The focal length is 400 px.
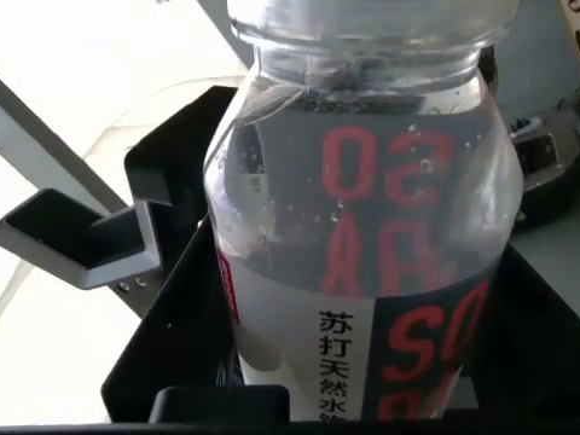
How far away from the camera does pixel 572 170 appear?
67.70 inches

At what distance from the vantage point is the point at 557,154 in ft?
5.729

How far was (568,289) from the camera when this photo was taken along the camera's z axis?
1.386m

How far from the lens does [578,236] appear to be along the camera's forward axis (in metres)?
1.533
